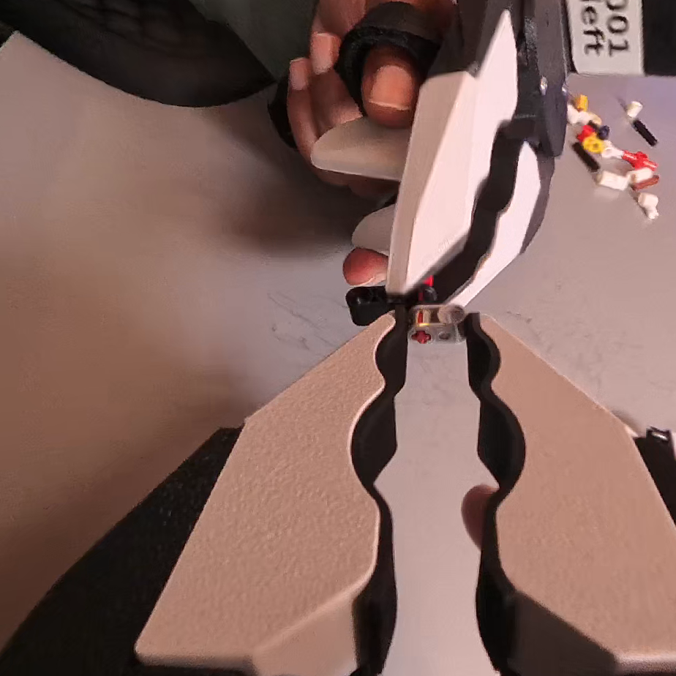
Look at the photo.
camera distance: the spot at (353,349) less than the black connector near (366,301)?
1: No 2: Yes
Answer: 2
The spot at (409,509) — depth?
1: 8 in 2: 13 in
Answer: 1
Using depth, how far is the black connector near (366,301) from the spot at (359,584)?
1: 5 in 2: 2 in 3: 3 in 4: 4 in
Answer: 4
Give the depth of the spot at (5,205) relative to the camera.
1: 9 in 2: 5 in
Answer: 1
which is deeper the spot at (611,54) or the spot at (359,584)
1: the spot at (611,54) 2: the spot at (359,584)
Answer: 1
